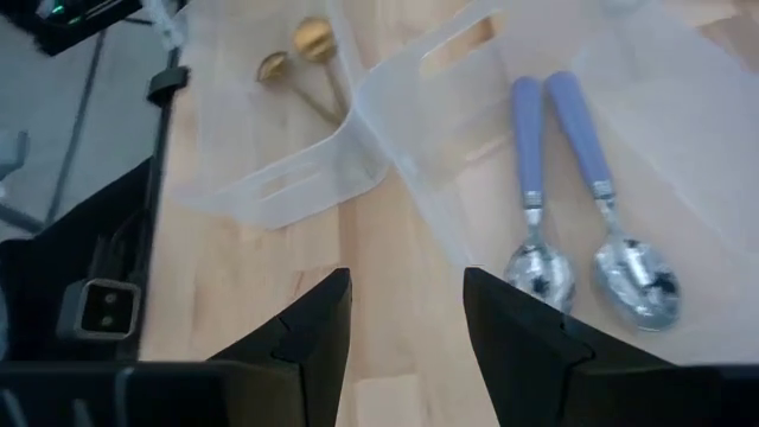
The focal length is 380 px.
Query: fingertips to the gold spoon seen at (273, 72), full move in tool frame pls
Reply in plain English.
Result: Approximately 111 mm to the left, 55 mm up and 290 mm forward.
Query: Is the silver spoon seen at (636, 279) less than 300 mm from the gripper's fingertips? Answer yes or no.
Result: Yes.
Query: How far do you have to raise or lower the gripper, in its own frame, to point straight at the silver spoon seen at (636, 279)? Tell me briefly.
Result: Go 46 mm down.
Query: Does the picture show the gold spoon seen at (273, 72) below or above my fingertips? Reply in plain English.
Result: In the picture, the gold spoon seen at (273, 72) is above the fingertips.
